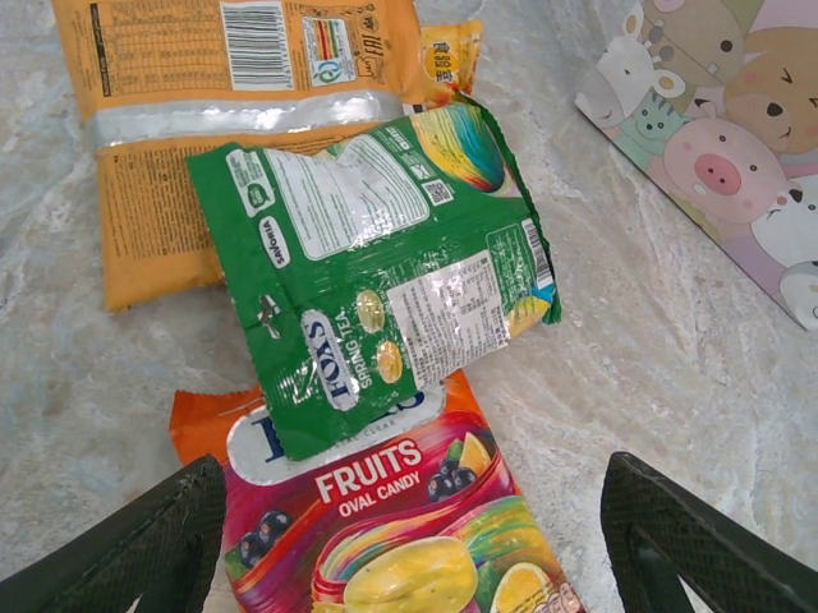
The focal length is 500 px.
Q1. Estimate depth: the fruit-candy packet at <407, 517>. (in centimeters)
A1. 19.8 cm

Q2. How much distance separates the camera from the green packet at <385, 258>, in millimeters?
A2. 214 mm

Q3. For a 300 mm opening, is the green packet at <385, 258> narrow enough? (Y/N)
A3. Y

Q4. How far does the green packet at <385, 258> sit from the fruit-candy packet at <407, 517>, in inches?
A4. 4.2 in

